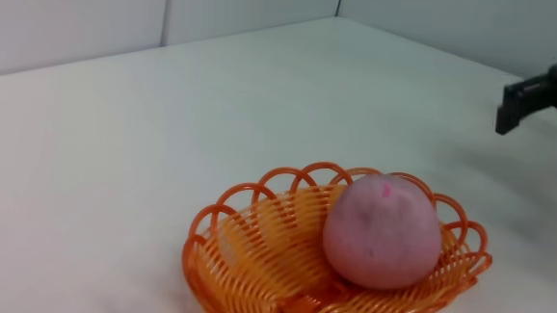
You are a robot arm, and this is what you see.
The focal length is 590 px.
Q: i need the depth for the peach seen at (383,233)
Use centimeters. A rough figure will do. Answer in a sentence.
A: The peach seen at (383,233) is at a depth of 29 centimeters.
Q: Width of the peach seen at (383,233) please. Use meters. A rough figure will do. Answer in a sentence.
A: The span of the peach seen at (383,233) from edge to edge is 0.06 meters.
